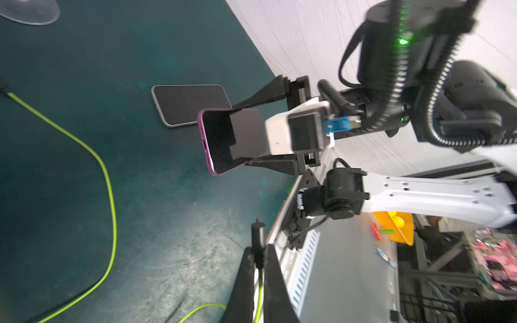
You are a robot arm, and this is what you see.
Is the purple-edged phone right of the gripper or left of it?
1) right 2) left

2

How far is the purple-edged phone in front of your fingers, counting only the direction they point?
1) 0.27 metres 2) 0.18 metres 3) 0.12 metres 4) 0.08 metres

2

